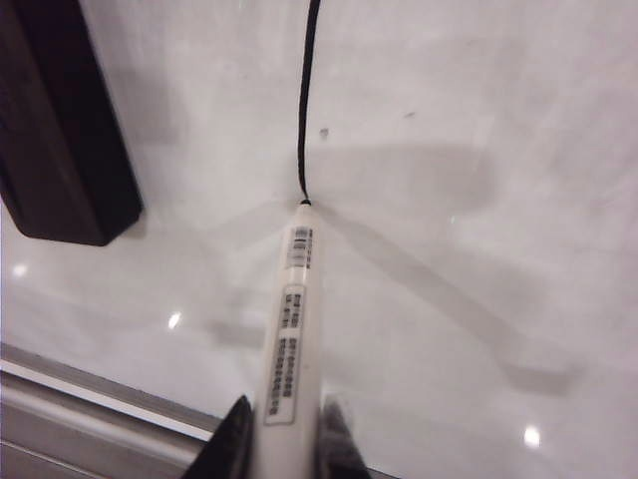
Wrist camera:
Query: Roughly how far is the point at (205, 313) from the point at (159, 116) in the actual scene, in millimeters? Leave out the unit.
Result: 113
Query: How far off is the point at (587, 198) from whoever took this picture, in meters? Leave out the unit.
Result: 0.160
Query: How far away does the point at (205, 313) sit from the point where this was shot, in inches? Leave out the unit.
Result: 9.9
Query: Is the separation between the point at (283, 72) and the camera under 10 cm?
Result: no
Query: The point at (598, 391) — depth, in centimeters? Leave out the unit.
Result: 21.1
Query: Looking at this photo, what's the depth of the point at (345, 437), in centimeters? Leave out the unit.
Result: 8.4
